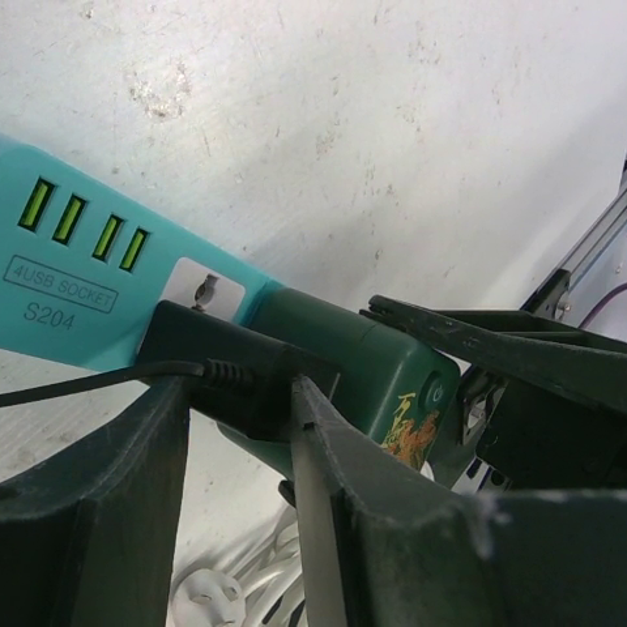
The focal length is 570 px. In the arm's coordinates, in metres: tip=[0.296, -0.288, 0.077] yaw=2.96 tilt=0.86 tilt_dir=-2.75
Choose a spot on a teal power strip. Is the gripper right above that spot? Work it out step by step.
Teal power strip: pixel (34, 261)
Where the gripper would land: (237, 384)
Gap right in the image ~ -0.032 m
Gap up in the image ~ 0.033 m
Image right, in the arm's axes = (cos(yaw), sin(yaw)) = (cos(2.96), sin(2.96)) = (-0.984, 0.181)
Image up, in the arm's axes = (-sin(yaw), cos(yaw)) = (-0.181, -0.984)
Move = gap right * image right + gap up * image up = -0.032 * (-0.984, 0.181) + 0.033 * (-0.181, -0.984) = (0.026, -0.038) m
New position = tip + move = (0.296, -0.288) + (0.026, -0.038) = (0.322, -0.326) m
Length of the move = sqrt(0.026**2 + (-0.038)**2) = 0.046 m
Lined up (within 0.02 m)? 0.046 >= 0.02, so no
